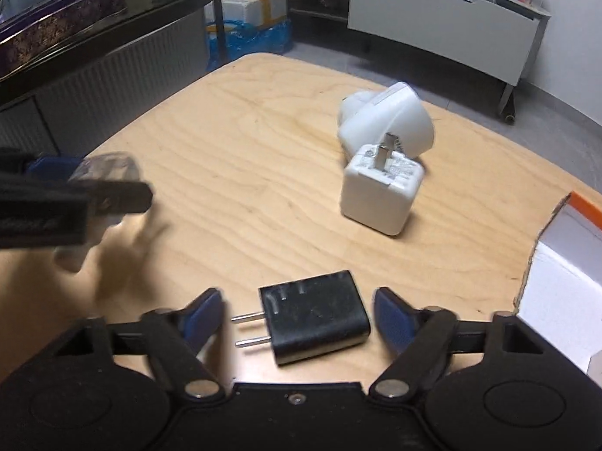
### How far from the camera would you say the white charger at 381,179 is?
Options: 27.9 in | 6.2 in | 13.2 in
6.2 in

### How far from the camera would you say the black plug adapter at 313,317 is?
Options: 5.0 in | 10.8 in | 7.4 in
5.0 in

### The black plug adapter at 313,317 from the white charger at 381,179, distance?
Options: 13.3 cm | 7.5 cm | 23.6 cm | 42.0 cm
7.5 cm

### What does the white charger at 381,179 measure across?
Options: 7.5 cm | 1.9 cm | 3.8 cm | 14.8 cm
3.8 cm

